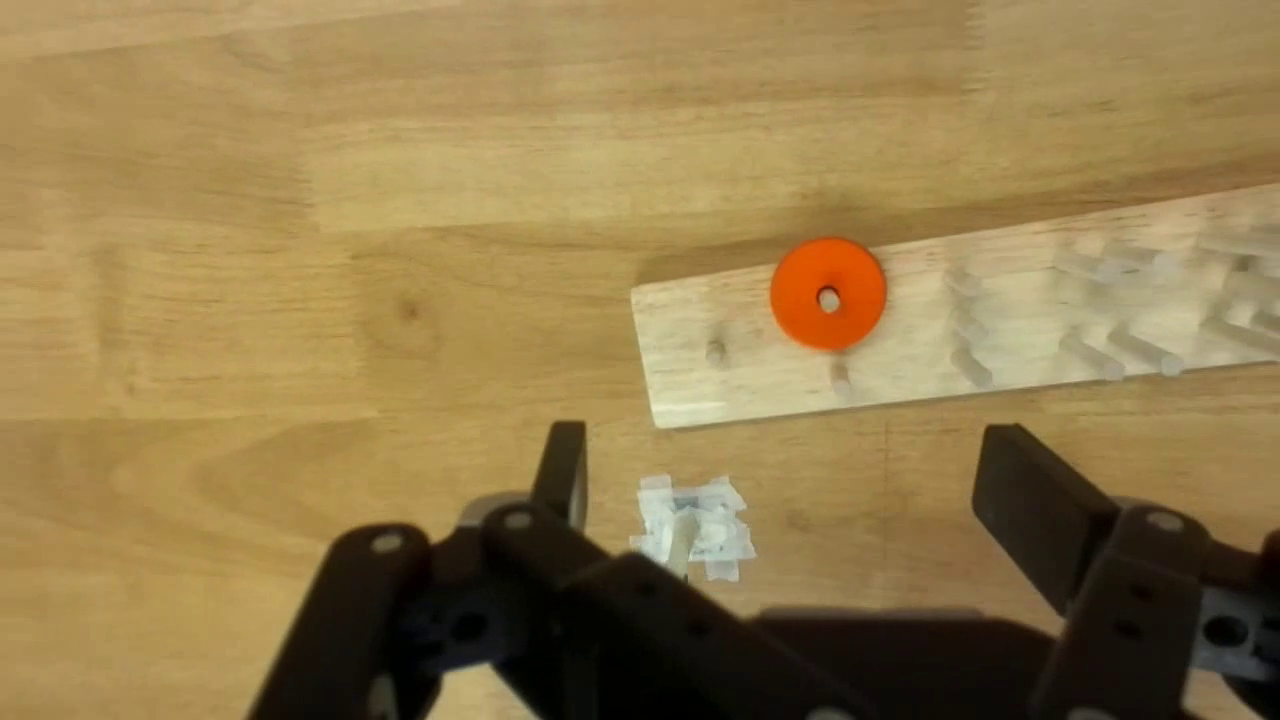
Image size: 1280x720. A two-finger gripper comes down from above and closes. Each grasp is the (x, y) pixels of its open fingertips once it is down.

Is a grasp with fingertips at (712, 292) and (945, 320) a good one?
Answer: Yes

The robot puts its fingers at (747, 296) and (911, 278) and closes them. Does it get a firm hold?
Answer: Yes

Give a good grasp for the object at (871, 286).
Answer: [[741, 314], [917, 270]]

